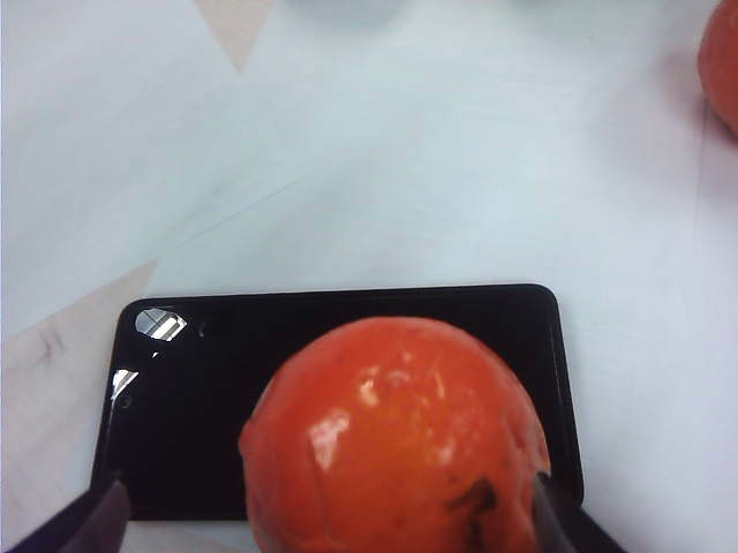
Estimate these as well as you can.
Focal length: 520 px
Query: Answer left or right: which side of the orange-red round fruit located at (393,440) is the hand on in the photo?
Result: Left
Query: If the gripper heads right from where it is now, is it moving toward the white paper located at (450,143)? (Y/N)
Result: Y
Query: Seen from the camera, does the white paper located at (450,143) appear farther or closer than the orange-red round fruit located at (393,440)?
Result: Farther
